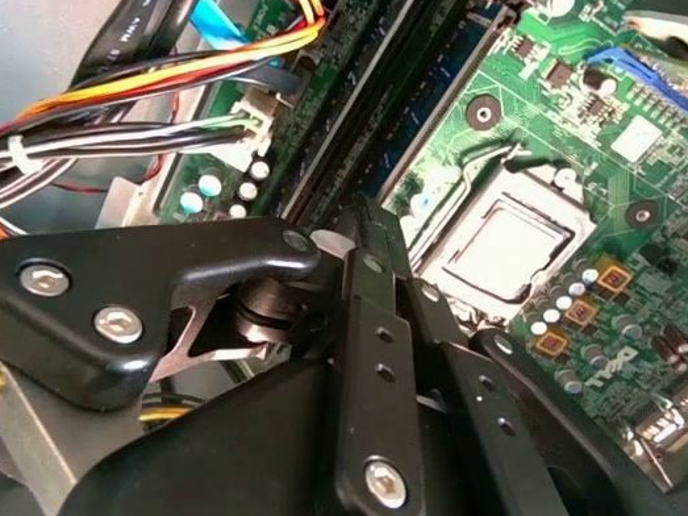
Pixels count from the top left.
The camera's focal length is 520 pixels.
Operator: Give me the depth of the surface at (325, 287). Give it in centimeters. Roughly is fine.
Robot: approx. 12 cm
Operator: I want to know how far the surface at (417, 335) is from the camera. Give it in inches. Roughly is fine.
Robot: approx. 5 in
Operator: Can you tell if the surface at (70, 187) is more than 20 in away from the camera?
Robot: no
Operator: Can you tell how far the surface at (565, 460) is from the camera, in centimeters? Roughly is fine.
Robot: approx. 10 cm
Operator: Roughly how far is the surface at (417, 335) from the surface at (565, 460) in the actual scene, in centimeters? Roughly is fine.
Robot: approx. 4 cm
